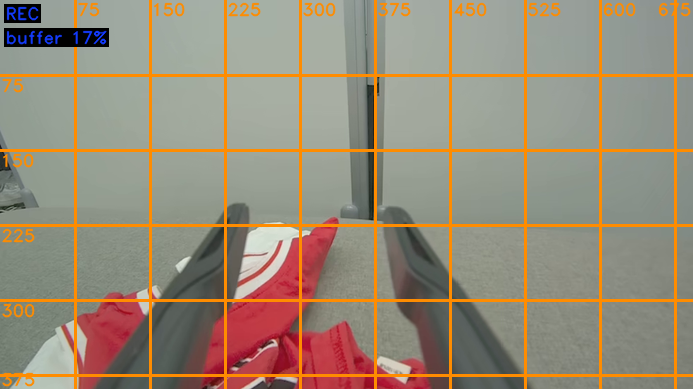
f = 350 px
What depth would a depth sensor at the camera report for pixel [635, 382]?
Approximately 8.6 in.
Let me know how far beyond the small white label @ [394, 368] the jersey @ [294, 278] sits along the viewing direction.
2.2 in.
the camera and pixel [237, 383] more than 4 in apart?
yes
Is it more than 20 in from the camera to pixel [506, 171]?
yes
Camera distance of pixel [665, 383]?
The depth is 8.5 in.
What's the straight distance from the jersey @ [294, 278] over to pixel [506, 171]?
Around 19.9 in.
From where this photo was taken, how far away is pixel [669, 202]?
23.7 in.
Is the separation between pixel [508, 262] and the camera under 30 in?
yes
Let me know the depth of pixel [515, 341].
The camera is 9.8 in from pixel [515, 341].
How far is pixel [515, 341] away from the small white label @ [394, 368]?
Around 3.9 in.
